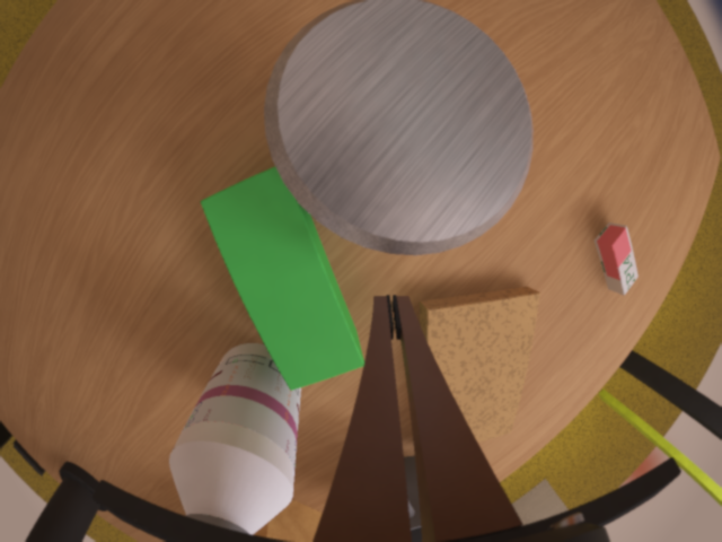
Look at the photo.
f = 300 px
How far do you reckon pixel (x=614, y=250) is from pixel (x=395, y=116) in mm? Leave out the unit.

234

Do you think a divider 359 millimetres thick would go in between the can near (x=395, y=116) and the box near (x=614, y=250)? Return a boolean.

false

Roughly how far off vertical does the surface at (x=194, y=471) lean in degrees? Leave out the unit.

34

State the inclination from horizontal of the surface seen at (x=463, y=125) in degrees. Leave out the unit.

0

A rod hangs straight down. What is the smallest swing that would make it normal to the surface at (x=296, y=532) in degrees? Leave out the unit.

90

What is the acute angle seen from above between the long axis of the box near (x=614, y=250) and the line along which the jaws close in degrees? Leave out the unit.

52

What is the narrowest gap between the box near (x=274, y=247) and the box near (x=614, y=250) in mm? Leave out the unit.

215

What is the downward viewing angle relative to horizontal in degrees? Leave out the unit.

75

